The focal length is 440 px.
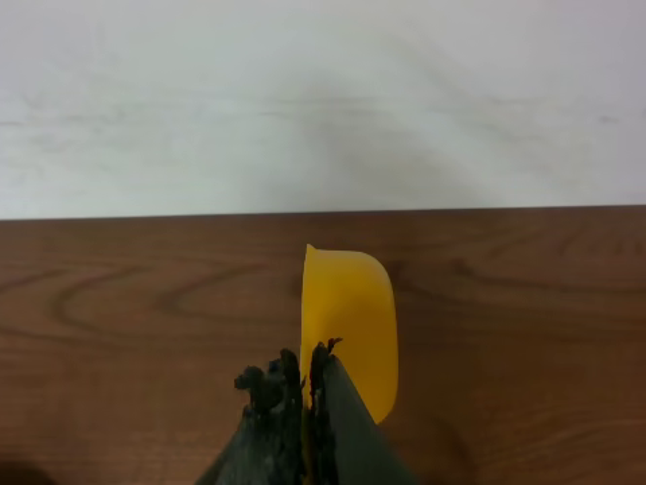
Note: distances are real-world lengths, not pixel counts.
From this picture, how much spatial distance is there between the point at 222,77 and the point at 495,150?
0.872 ft

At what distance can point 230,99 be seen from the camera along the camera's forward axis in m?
0.354

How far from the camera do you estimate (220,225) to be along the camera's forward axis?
1.563 ft

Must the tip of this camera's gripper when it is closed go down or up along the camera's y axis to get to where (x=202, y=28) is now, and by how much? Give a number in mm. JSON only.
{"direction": "up", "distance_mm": 185}

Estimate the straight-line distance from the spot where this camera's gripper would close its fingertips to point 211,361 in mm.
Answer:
327

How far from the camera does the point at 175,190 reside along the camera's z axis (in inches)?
17.48

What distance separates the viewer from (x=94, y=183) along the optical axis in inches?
16.72

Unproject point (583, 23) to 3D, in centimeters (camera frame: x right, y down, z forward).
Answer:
(18.9, -15.9, 32.6)

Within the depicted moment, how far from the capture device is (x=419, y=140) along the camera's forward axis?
41.2cm

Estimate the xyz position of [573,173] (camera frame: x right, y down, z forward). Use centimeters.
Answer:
(26.1, -7.2, 46.8)

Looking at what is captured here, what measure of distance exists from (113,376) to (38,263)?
0.516ft

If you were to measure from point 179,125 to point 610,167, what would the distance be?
0.432 m

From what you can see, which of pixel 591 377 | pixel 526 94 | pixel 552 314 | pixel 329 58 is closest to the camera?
pixel 329 58

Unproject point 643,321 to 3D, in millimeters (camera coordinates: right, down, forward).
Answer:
(317, 78, 449)

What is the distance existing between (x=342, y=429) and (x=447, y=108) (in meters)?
0.361

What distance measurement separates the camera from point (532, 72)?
0.357 metres

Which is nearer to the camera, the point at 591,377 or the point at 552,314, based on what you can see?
the point at 591,377

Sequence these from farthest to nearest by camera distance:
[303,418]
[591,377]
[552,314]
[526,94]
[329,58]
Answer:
1. [552,314]
2. [591,377]
3. [526,94]
4. [329,58]
5. [303,418]

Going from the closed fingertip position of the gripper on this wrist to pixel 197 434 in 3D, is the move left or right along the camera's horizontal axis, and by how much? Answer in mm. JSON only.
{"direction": "left", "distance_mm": 101}

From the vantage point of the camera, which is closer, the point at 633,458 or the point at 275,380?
the point at 275,380

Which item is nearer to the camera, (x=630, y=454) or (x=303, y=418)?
(x=303, y=418)

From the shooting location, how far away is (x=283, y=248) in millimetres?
466

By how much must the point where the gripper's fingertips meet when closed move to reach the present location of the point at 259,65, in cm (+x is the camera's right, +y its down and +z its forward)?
(-4.3, -16.9, 23.5)

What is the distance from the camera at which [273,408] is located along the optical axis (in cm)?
7.6

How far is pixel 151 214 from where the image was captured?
1.555ft

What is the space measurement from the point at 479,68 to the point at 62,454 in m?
0.462

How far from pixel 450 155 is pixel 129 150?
304mm
